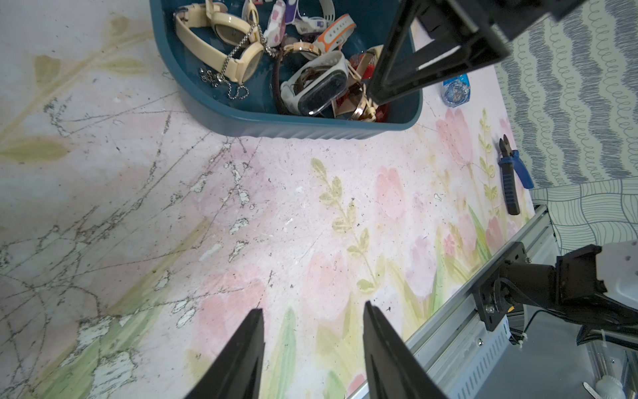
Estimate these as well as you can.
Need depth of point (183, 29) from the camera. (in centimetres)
17.3 centimetres
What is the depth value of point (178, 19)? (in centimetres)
17.4 centimetres
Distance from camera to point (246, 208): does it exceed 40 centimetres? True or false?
false
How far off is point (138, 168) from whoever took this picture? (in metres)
0.166 metres
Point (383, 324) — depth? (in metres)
0.081 metres
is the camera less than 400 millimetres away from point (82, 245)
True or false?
true
